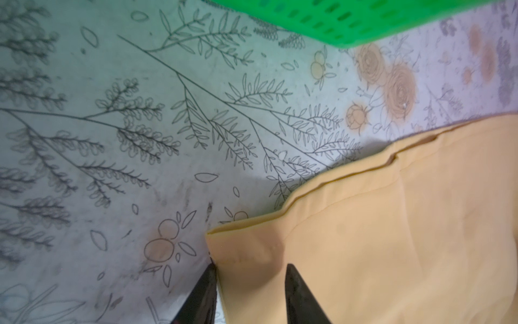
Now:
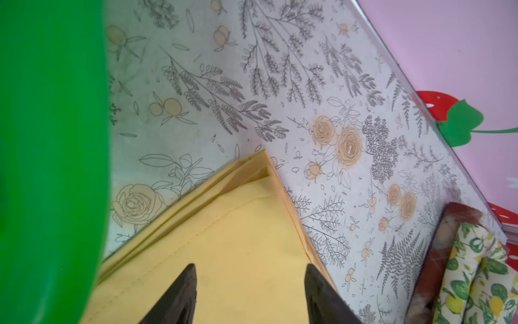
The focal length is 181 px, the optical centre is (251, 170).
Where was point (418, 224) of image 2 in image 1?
out of view
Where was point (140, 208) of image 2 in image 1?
[371, 67]
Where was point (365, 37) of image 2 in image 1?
out of view
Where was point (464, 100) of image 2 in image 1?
out of view
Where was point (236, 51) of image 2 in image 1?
out of view
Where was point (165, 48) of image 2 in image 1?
out of view
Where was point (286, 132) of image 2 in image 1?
[456, 30]
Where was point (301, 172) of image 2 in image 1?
[461, 74]
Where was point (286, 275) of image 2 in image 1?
[444, 174]
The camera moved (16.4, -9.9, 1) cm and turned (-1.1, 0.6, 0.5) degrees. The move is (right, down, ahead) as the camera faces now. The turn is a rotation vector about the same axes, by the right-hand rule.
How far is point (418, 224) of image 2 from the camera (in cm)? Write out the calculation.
Match in image 1: out of view, so can't triangulate
Depth by eye: about 27.4 cm
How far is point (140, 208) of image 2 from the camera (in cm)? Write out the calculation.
Match in image 1: (371, 67)
Lens distortion: small, but non-square pixels can throw off triangulation
Depth by eye: about 12.4 cm
